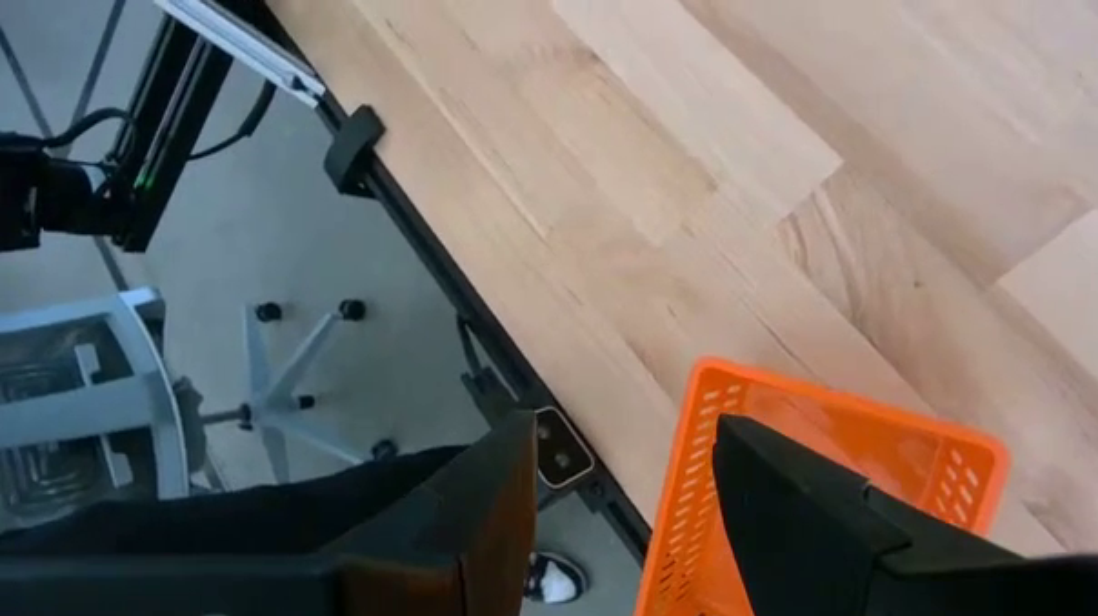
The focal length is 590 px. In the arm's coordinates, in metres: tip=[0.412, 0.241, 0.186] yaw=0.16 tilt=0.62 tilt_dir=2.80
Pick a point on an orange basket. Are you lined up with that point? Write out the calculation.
Orange basket: at (931, 462)
Spot straight below the gripper: (820, 344)
Error right in the image ≈ 0.047 m
Error up in the image ≈ -0.048 m
Image right, in the arm's axes = (cos(yaw), sin(yaw)) = (cos(0.16), sin(0.16)) = (0.987, 0.159)
Image up, in the arm's axes = (-sin(yaw), cos(yaw)) = (-0.159, 0.987)
Move = error right × image right + error up × image up = 0.047 × (0.987, 0.159) + (-0.048) × (-0.159, 0.987) = (0.054, -0.040) m
New position = tip + move = (0.412, 0.241) + (0.054, -0.040) = (0.466, 0.201) m
Length of the move = √(0.054² + (-0.040)²) = 0.067 m
Lined up (within 0.02 m)? 0.067 ≥ 0.02, so no
